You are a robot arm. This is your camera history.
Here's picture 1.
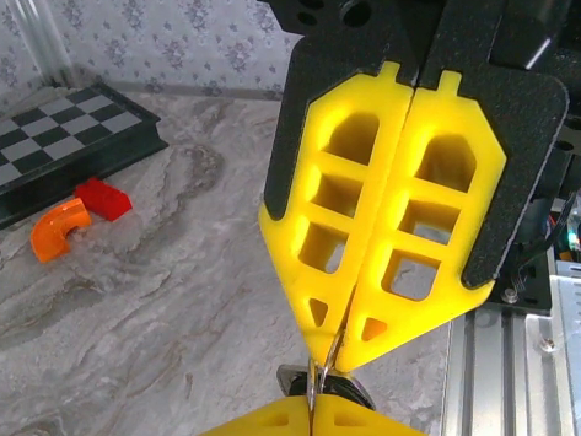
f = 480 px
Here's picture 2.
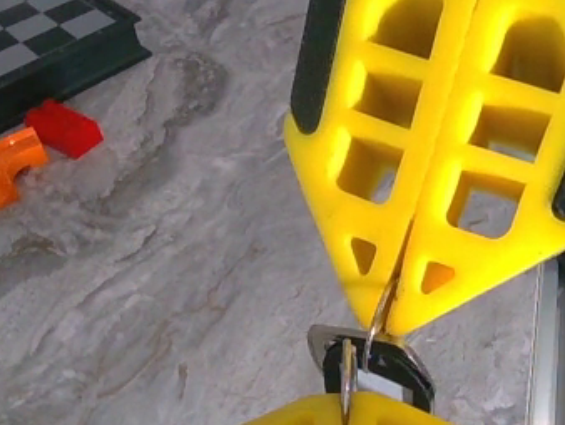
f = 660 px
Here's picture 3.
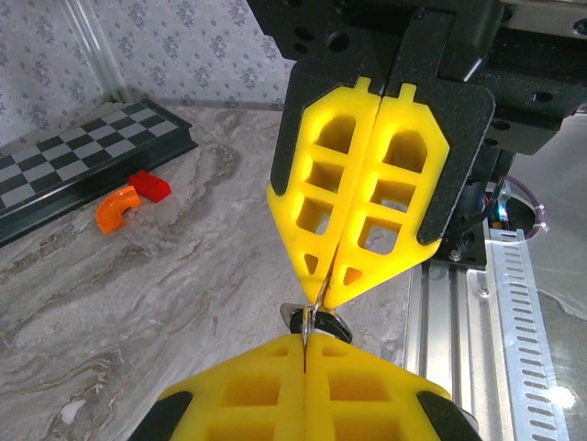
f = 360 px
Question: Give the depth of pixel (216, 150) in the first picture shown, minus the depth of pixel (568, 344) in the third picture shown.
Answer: 31 centimeters

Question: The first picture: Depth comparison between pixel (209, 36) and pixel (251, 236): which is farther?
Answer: pixel (209, 36)

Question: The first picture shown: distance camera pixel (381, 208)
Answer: about 10 centimeters

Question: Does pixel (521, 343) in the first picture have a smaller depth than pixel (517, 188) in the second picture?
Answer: nope

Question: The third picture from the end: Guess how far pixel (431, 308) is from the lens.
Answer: about 10 centimeters

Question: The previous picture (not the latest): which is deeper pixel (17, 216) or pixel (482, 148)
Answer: pixel (17, 216)

